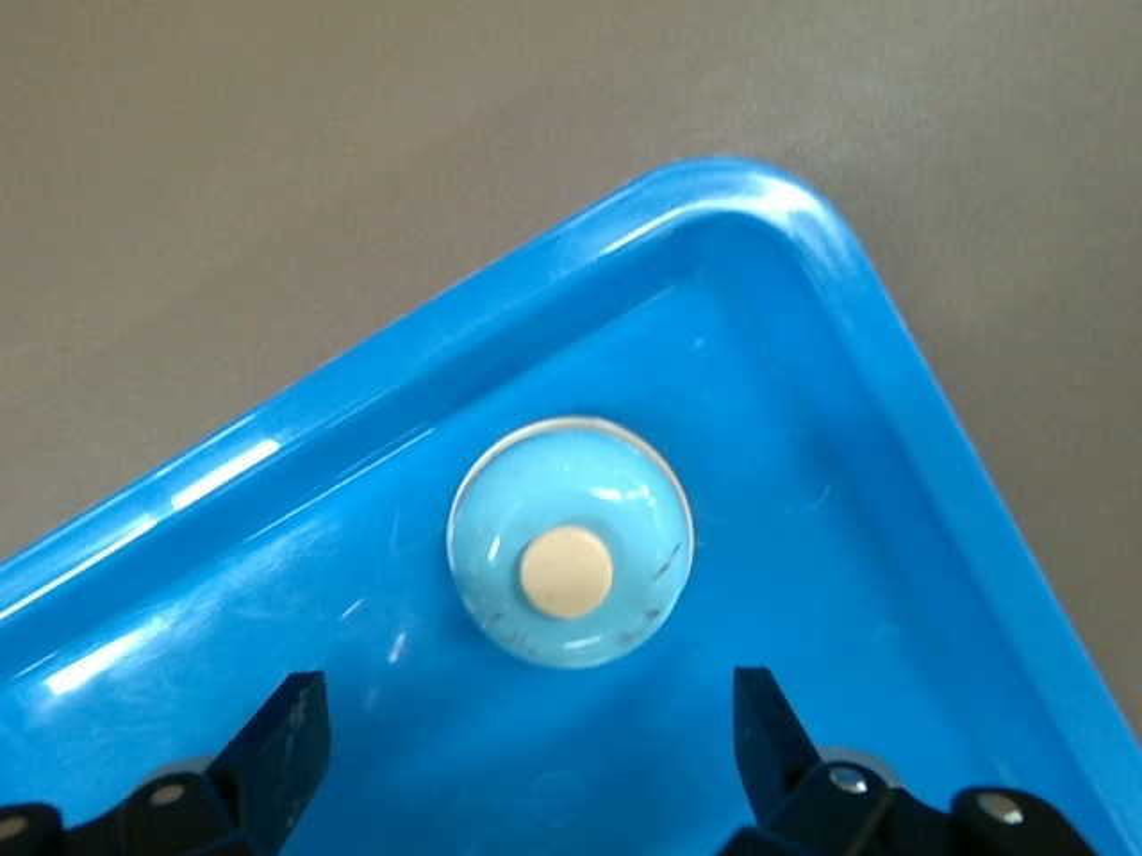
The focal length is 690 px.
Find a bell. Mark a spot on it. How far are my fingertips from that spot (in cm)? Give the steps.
Where the fingertips would meet: pixel (529, 682), depth: about 16.4 cm
Bell: pixel (568, 564), depth: about 14.9 cm
Ahead = object depth - fingertip depth = 14.9 - 16.4 = -1.5 cm
Right of the fingertips: about 0.9 cm
Down from the fingertips: about -3.1 cm
Total distance = sqrt(ahead^2 + right^2 + down^2) = sqrt((-1.5)^2 + 0.9^2 + (-3.1)^2) = 3.6 cm
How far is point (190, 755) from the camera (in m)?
0.199
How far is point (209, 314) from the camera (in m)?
0.194
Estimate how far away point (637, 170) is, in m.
0.190
